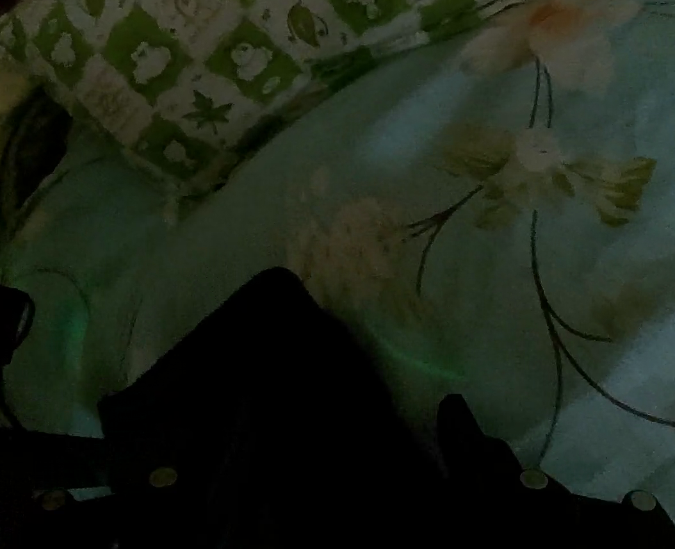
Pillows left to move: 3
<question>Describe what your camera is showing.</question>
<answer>It is a dim view of pale blue-green fabric with a floral print, with a green-and-white patterned cloth item at the top left and dark gripper parts along the bottom.</answer>
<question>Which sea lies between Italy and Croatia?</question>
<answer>The Adriatic Sea lies between Italy and Croatia.</answer>
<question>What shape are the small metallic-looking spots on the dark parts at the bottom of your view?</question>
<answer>They are roundish, like small discs.</answer>
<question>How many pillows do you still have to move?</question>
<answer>3 pillows</answer>
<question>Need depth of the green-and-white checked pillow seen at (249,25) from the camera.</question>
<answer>0.154 m</answer>
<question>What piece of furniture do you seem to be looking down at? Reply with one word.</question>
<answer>Bed</answer>
